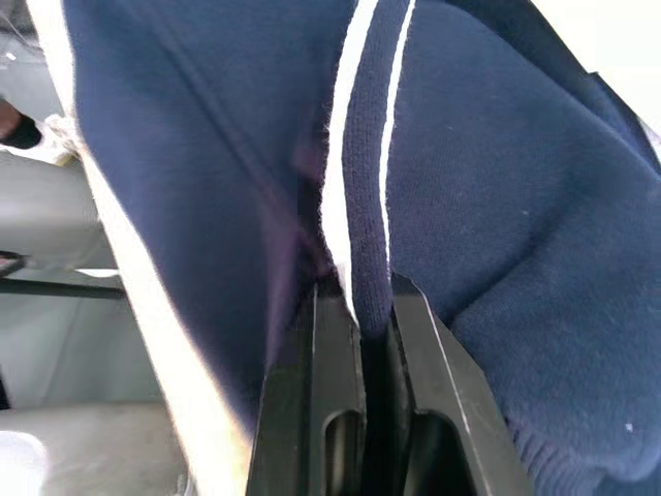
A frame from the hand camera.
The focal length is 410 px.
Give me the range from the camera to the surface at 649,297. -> Around 87 millimetres.
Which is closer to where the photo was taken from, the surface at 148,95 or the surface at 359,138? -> The surface at 359,138.
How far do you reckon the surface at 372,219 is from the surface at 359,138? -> Around 15 millimetres.
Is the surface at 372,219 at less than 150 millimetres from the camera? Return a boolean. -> True
